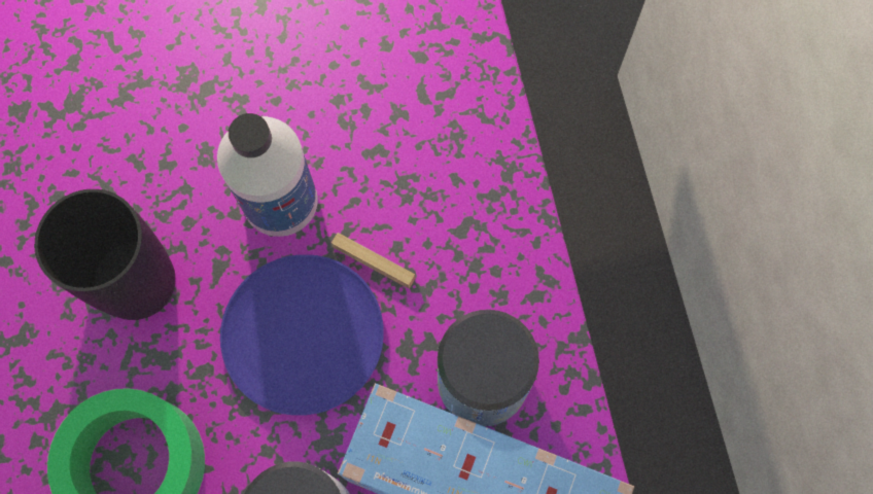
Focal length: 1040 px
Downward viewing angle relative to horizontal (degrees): 74
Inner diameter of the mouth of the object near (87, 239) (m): 0.07
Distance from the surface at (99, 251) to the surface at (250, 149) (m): 0.20
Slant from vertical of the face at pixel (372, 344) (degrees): 65
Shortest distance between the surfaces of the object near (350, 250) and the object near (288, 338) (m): 0.01
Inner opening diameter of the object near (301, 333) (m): 0.13
